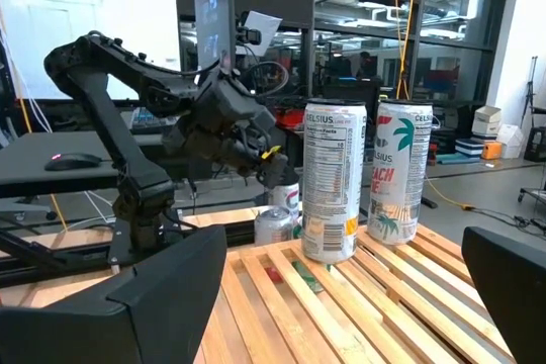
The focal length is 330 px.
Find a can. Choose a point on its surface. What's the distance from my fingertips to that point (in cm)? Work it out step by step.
Where the fingertips would meet: at (353, 237), depth ≈ 10.9 cm
Can: at (334, 116), depth ≈ 28.1 cm
Forward = object depth - fingertip depth = 28.1 - 10.9 = 17.2 cm
Right of the fingertips ≈ 0.0 cm
Down from the fingertips ≈ -7.4 cm
Straight-line distance = sqrt(forward^2 + right^2 + down^2) = sqrt(17.2^2 + 0.0^2 + (-7.4)^2) = 18.7 cm
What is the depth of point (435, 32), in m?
4.36
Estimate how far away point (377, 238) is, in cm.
37.3
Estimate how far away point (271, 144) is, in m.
0.53
